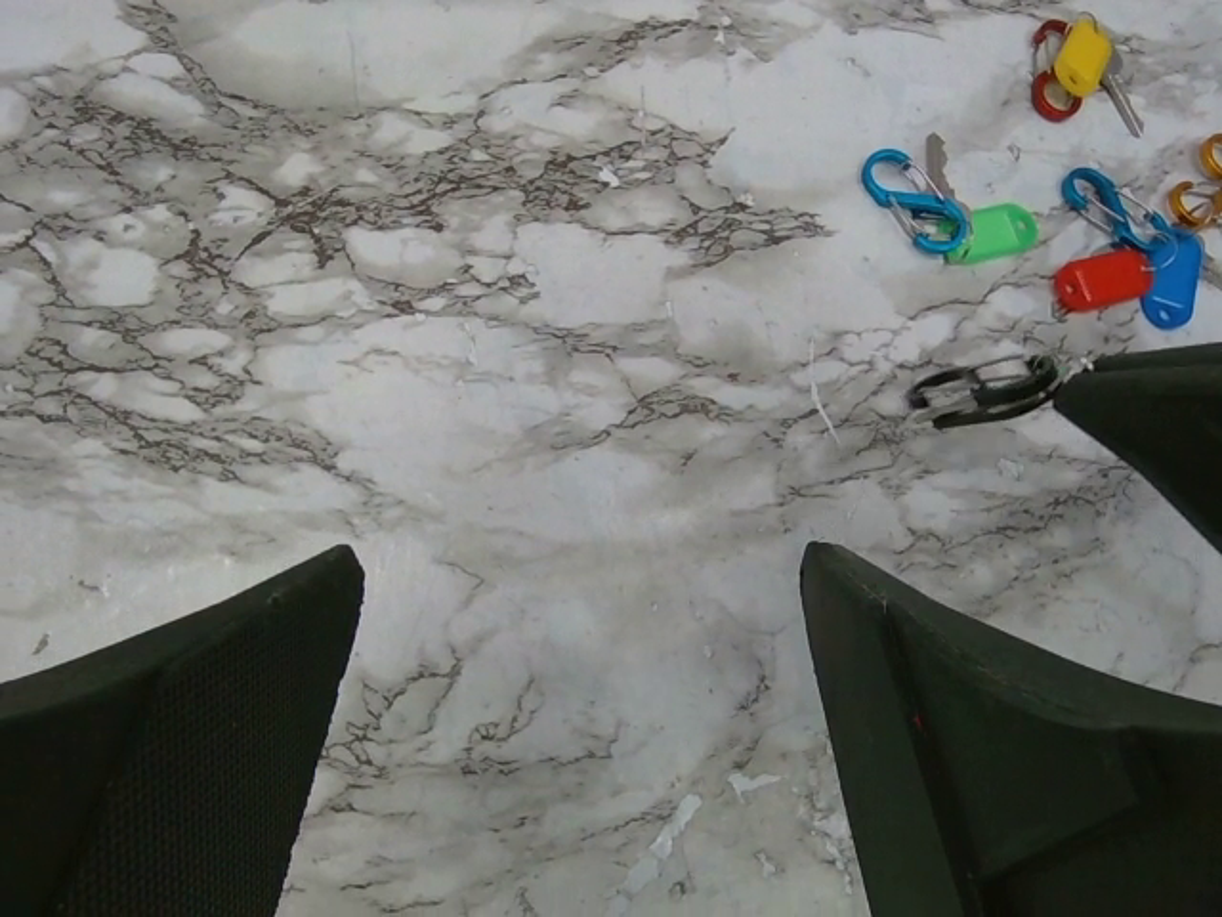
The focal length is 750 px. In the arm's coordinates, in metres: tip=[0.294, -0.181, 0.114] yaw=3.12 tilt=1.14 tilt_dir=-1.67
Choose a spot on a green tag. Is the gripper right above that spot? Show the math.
Green tag: at (1003, 228)
Where the gripper would land: (536, 603)
Offset right in the picture: about 0.192 m
Offset up in the picture: about 0.157 m
Picture right, in the arm's axes = (cos(yaw), sin(yaw)) = (cos(3.12), sin(3.12)) = (-1.000, 0.022)
Picture up, in the arm's axes = (-sin(yaw), cos(yaw)) = (-0.022, -1.000)
Move = offset right * picture right + offset up * picture up = 0.192 * (-1.000, 0.022) + 0.157 * (-0.022, -1.000) = (-0.195, -0.153) m
Target = tip + move = (0.294, -0.181) + (-0.195, -0.153) = (0.099, -0.334) m
Distance to move = sqrt((-0.195)^2 + (-0.153)^2) = 0.248 m
Lined up (within 0.02 m)? 0.248 >= 0.02, so no
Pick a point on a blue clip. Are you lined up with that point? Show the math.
Blue clip: at (927, 201)
Where the gripper would land: (536, 603)
Offset right in the picture: about 0.154 m
Offset up in the picture: about 0.161 m
Picture right, in the arm's axes = (cos(yaw), sin(yaw)) = (cos(3.12), sin(3.12)) = (-1.000, 0.022)
Picture up, in the arm's axes = (-sin(yaw), cos(yaw)) = (-0.022, -1.000)
Move = offset right * picture right + offset up * picture up = 0.154 * (-1.000, 0.022) + 0.161 * (-0.022, -1.000) = (-0.158, -0.158) m
Target = tip + move = (0.294, -0.181) + (-0.158, -0.158) = (0.136, -0.339) m
Distance to move = sqrt((-0.158)^2 + (-0.158)^2) = 0.223 m
Lined up (within 0.02 m)? 0.223 >= 0.02, so no
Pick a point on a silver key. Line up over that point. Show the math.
Silver key: at (1114, 86)
Where the gripper would land: (536, 603)
Offset right in the picture: about 0.260 m
Offset up in the picture: about 0.237 m
Picture right, in the arm's axes = (cos(yaw), sin(yaw)) = (cos(3.12), sin(3.12)) = (-1.000, 0.022)
Picture up, in the arm's axes = (-sin(yaw), cos(yaw)) = (-0.022, -1.000)
Move = offset right * picture right + offset up * picture up = 0.260 * (-1.000, 0.022) + 0.237 * (-0.022, -1.000) = (-0.265, -0.231) m
Target = tip + move = (0.294, -0.181) + (-0.265, -0.231) = (0.029, -0.412) m
Distance to move = sqrt((-0.265)^2 + (-0.231)^2) = 0.352 m
Already lined up (within 0.02 m)? 0.352 >= 0.02, so no
